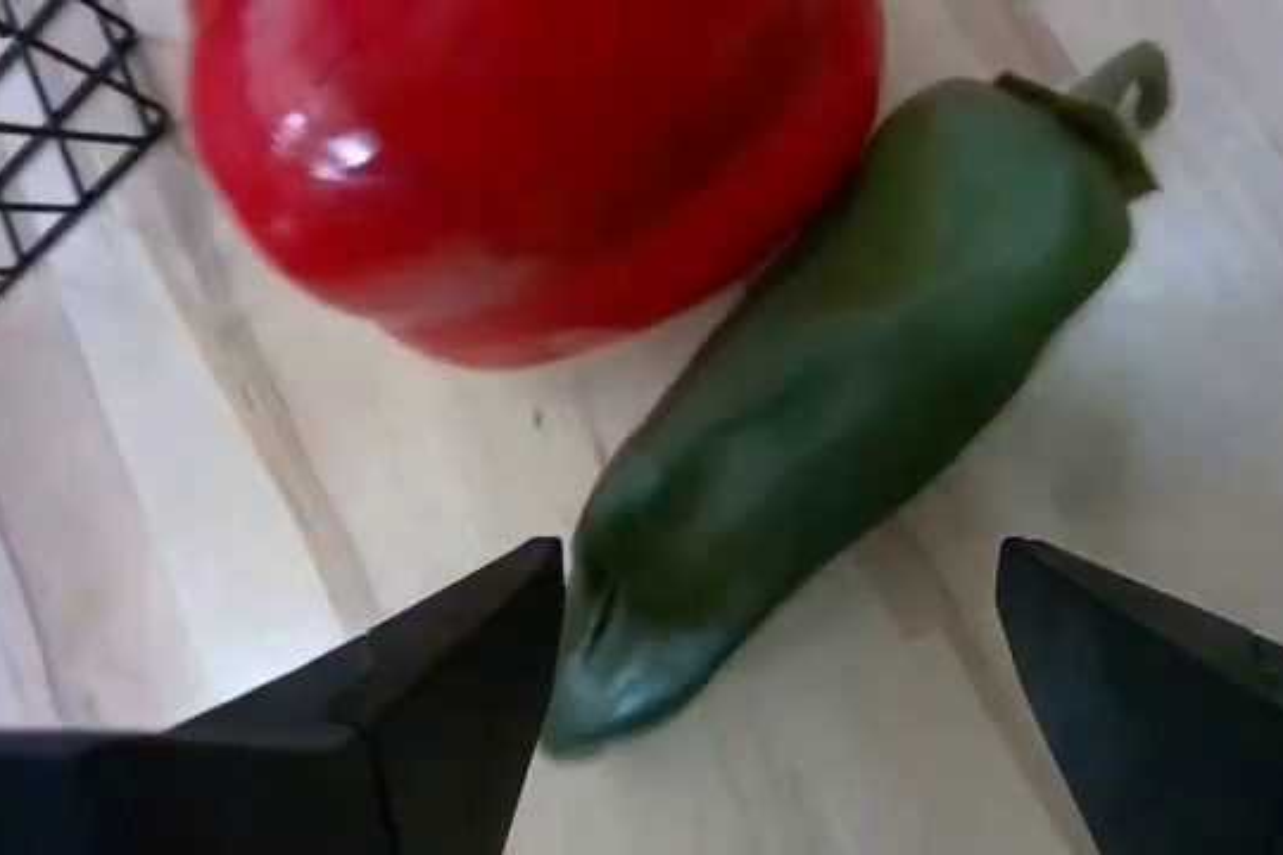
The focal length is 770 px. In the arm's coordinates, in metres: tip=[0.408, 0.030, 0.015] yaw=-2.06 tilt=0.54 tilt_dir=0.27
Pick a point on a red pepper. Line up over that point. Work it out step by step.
Red pepper: at (514, 167)
Going straight down, the gripper lands at: (785, 569)
Gap right in the picture: about -0.018 m
Gap up in the picture: about 0.046 m
Picture right, in the arm's axes = (cos(yaw), sin(yaw)) = (cos(-2.06), sin(-2.06)) = (-0.470, -0.883)
Picture up, in the arm's axes = (-sin(yaw), cos(yaw)) = (0.883, -0.470)
Move = gap right * picture right + gap up * picture up = -0.018 * (-0.470, -0.883) + 0.046 * (0.883, -0.470) = (0.049, -0.006) m
Target = tip + move = (0.408, 0.030) + (0.049, -0.006) = (0.457, 0.024) m
Distance to move = sqrt(0.049^2 + (-0.006)^2) = 0.049 m
Lined up before the move (within 0.02 m)? 0.049 >= 0.02, so no
